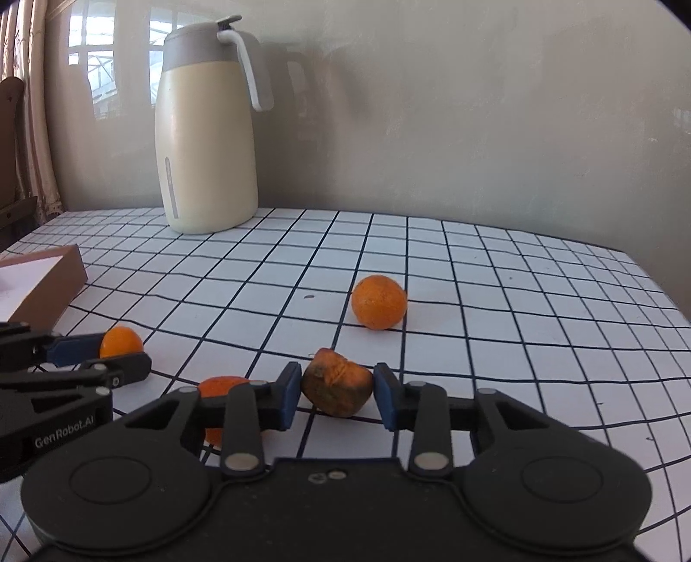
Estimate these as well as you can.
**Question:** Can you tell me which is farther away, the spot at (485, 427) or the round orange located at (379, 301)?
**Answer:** The round orange located at (379, 301)

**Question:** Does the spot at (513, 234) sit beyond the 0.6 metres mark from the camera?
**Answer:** Nope

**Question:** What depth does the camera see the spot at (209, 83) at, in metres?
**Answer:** About 0.295 metres

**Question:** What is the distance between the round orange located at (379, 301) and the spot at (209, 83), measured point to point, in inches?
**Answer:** About 12.4 inches

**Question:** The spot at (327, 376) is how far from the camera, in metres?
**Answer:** About 0.133 metres

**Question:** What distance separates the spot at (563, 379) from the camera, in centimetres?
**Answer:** About 18.5 centimetres

